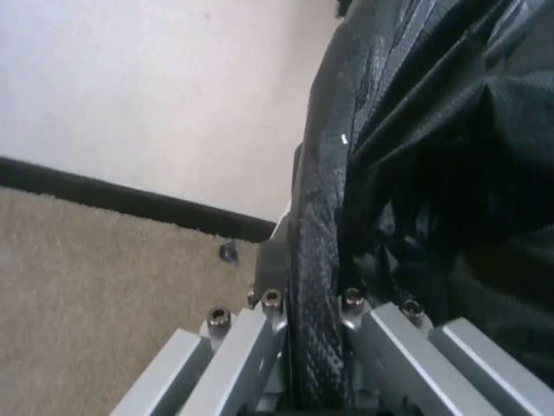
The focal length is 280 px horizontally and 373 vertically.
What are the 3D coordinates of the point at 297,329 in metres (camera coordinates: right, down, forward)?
(0.007, 0.030, 0.097)

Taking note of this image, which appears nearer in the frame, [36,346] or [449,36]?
[449,36]

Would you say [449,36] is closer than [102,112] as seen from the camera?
Yes

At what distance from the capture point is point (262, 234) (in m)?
0.612

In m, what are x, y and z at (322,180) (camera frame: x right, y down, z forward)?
(0.018, -0.008, 0.106)

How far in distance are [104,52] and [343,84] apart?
389mm

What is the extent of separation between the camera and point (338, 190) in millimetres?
105

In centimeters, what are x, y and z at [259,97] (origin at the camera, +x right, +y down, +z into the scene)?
(-2.5, -12.9, 43.0)

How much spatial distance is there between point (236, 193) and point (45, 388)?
1.177ft

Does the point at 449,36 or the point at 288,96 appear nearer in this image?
the point at 449,36

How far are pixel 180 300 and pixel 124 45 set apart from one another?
31.9 centimetres

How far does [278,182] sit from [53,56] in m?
0.363

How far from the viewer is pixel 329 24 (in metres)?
0.371

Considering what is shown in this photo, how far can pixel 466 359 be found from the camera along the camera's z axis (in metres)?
0.074

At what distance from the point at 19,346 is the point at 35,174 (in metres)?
0.221

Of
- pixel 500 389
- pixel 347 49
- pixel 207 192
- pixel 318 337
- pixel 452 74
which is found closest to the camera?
pixel 500 389

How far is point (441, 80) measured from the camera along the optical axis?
0.137 m

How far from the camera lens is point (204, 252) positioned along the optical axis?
57.3 cm

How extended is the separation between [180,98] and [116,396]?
1.113 ft

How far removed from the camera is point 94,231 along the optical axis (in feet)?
1.693

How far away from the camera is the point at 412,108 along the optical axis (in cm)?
13.8

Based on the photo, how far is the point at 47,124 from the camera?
0.438 m

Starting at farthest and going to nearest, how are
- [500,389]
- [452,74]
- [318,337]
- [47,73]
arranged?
1. [47,73]
2. [452,74]
3. [318,337]
4. [500,389]
